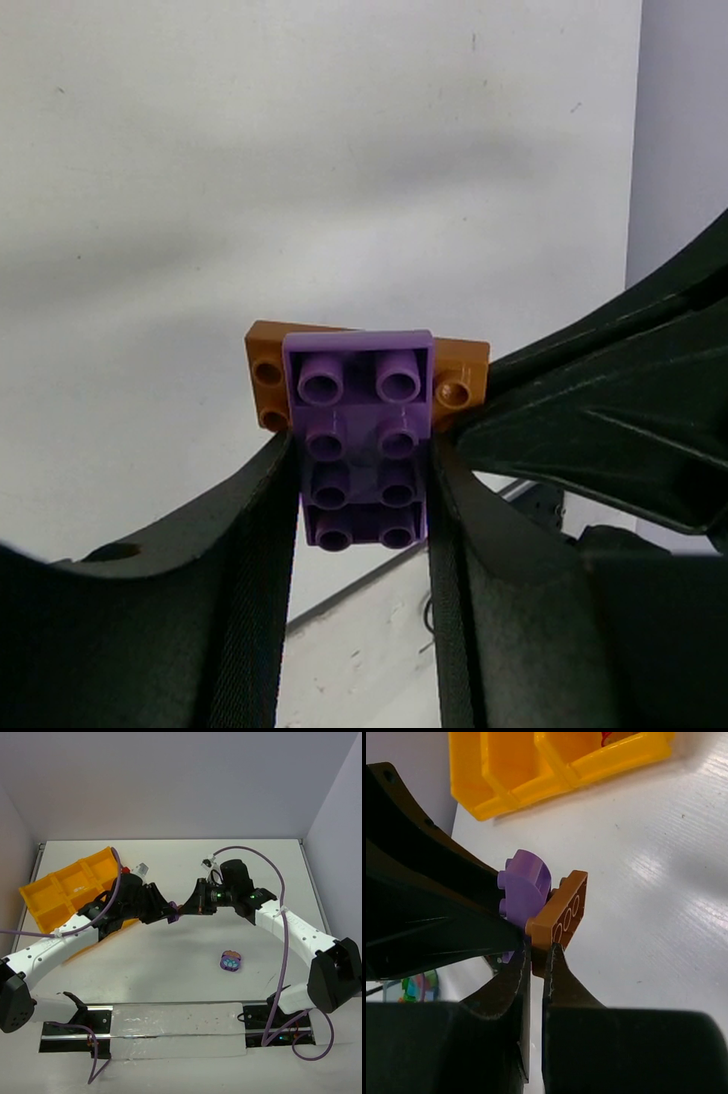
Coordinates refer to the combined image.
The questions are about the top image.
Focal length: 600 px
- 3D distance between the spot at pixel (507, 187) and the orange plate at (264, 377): 38 centimeters
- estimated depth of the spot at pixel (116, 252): 28 centimeters
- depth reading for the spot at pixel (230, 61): 30 centimeters
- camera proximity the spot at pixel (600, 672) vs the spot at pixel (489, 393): the spot at pixel (600, 672)
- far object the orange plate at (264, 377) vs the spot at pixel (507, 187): the spot at pixel (507, 187)
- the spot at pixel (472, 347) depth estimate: 15 centimeters
